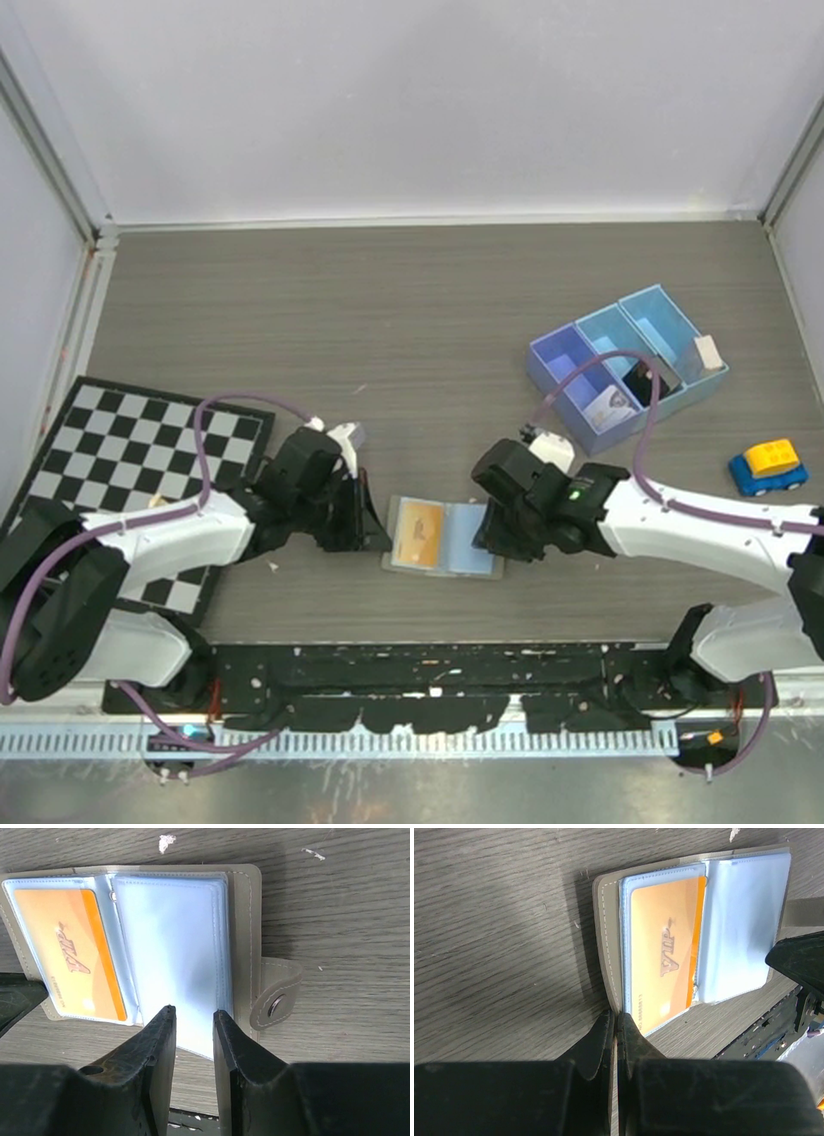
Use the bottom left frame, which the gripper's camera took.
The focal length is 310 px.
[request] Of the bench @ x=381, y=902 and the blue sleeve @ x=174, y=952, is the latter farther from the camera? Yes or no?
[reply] yes
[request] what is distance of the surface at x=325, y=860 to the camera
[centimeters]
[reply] approx. 12.3 centimeters
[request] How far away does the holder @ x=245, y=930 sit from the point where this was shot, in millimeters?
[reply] approx. 135 millimeters
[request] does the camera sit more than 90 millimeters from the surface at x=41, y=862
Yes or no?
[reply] yes
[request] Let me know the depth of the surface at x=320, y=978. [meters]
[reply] approx. 0.149 meters
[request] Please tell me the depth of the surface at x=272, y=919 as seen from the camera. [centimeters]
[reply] approx. 14.2 centimeters
